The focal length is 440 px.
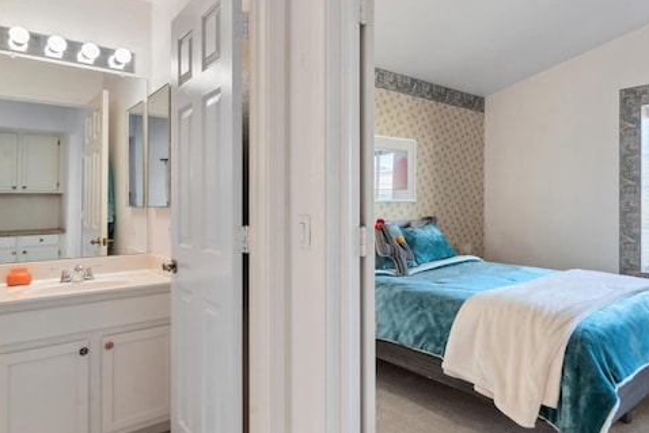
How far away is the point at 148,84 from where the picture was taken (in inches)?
109

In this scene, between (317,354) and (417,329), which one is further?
(417,329)

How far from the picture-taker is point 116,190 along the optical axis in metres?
2.70

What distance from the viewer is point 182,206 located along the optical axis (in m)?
1.95

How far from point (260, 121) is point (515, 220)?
409 cm

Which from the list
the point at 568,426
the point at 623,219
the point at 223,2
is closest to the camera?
the point at 223,2

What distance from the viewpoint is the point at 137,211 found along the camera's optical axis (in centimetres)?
280

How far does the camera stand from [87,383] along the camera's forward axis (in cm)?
219

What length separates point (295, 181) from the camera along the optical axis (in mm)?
1466

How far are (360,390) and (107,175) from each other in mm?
2026

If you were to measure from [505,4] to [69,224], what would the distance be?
3.31m

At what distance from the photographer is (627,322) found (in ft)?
7.02

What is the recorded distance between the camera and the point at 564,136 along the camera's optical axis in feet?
14.0

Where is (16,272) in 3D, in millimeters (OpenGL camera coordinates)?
(-1511, -267, -2331)

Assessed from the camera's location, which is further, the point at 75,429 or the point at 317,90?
the point at 75,429

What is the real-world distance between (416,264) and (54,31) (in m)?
2.81

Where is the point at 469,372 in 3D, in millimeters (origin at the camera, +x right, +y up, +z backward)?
(772, -824, -2307)

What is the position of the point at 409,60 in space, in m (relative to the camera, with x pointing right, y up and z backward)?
(0.80, 1.47, -3.95)

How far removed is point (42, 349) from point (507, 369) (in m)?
2.14

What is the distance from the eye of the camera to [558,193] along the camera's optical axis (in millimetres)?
4344

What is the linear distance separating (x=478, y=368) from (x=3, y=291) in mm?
2346

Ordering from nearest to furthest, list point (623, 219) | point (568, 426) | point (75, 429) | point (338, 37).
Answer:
point (338, 37)
point (568, 426)
point (75, 429)
point (623, 219)
